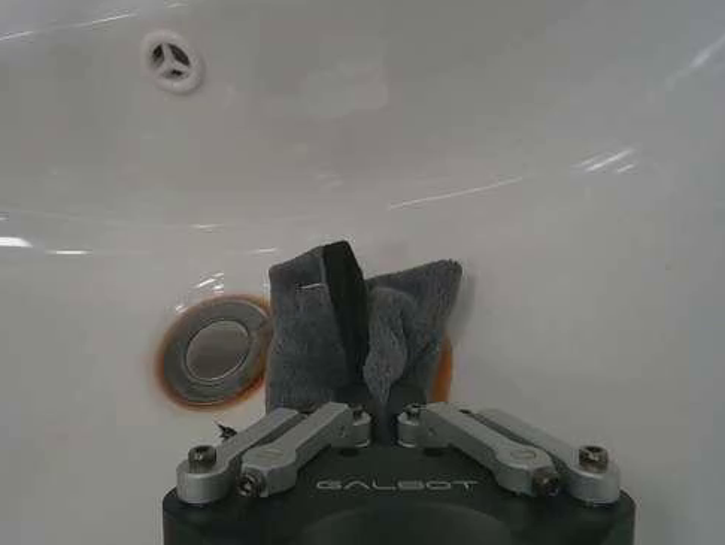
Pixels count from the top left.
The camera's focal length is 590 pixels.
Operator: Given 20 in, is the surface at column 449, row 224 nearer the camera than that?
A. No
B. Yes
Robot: B.
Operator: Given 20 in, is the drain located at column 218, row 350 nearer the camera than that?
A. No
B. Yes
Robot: B.
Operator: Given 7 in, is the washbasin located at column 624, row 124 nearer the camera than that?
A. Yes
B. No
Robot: B.
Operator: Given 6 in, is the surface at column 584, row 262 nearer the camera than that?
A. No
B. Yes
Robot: A.
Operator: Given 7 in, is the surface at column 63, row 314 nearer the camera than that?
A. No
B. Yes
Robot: A.
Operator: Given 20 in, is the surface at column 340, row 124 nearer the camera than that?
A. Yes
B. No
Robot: A.
